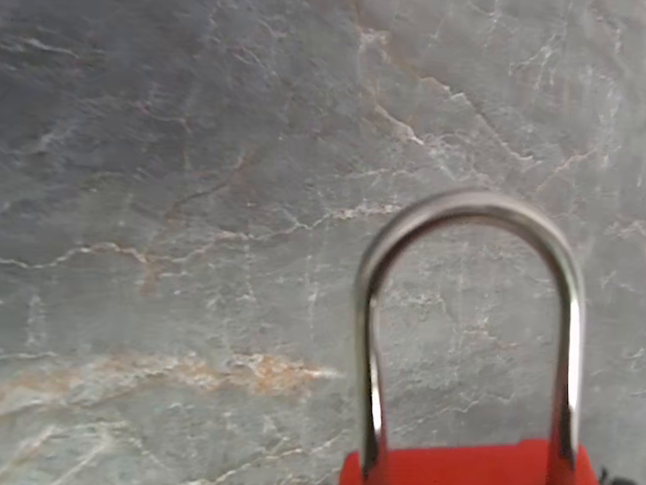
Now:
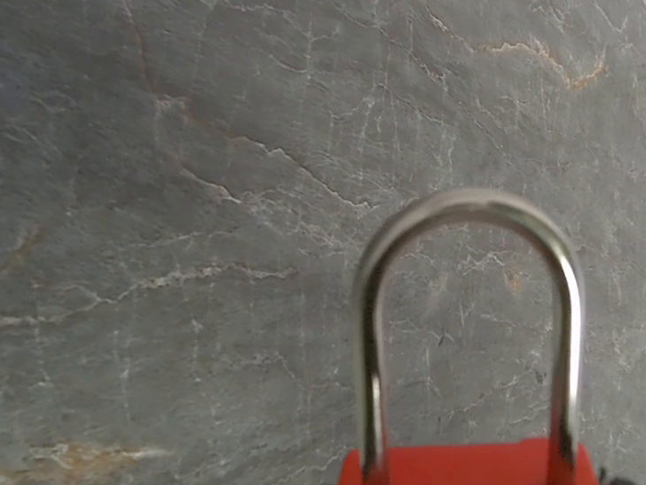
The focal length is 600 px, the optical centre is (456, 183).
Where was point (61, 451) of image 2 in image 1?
[257, 361]
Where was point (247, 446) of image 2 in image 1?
[404, 380]
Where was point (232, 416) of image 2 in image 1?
[395, 350]
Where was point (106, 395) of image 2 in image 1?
[295, 315]
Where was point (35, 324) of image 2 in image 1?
[245, 241]
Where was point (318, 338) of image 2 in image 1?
[474, 287]
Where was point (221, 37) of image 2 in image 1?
out of view
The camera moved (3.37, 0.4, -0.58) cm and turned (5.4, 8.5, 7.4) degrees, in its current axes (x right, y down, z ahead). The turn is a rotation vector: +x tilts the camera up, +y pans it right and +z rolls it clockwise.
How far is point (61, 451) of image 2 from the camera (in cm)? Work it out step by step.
Match in image 1: (257, 361)
Lens distortion: small, but non-square pixels can throw off triangulation
Depth by eye: about 16.6 cm
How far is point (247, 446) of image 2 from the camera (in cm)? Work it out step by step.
Match in image 1: (404, 380)
Lens distortion: small, but non-square pixels can throw off triangulation
Depth by eye: about 21.2 cm
